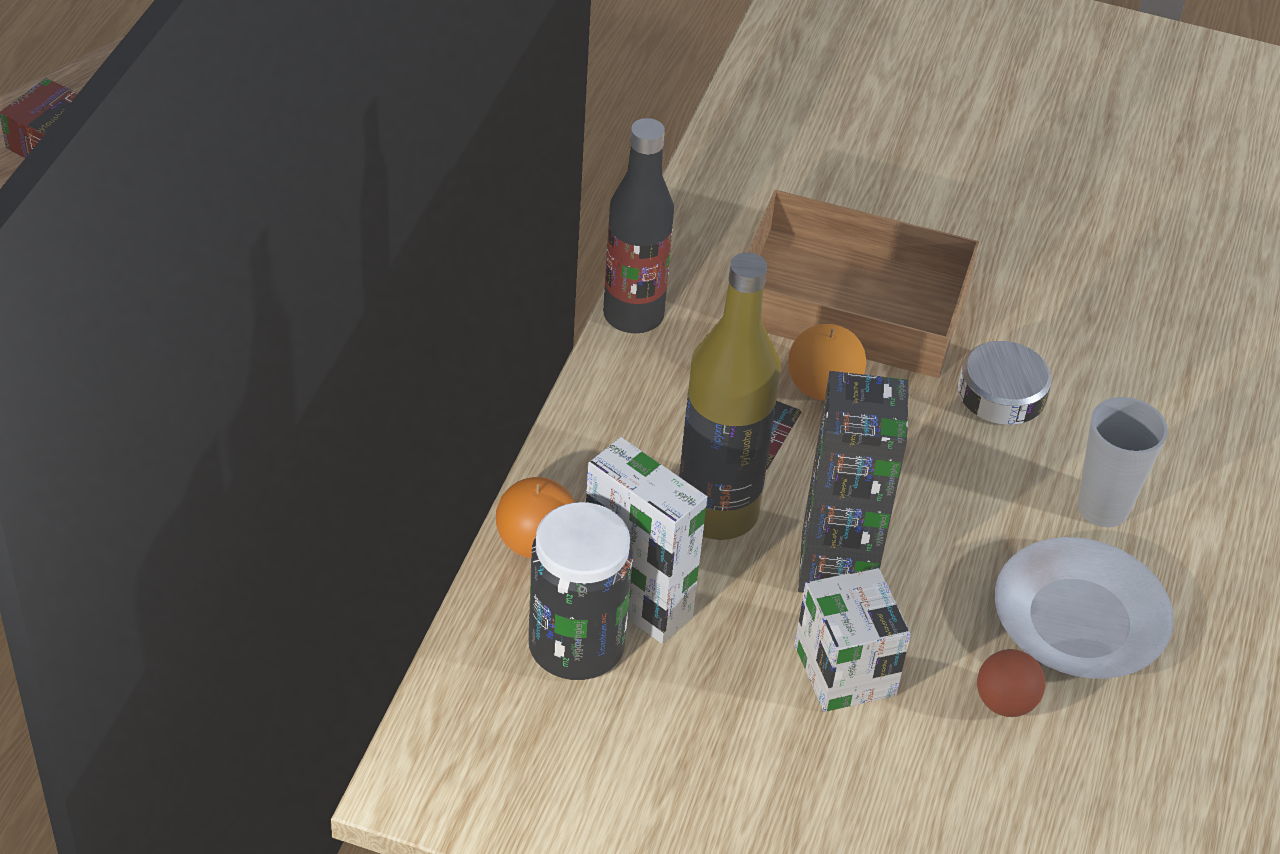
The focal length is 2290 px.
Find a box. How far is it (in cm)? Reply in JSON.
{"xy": [854, 475], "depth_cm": 189.1}
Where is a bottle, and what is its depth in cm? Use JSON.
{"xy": [639, 236], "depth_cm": 212.2}
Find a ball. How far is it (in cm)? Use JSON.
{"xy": [1011, 683], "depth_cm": 189.3}
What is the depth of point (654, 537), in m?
1.877
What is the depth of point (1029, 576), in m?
2.024
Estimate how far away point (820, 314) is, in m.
2.187
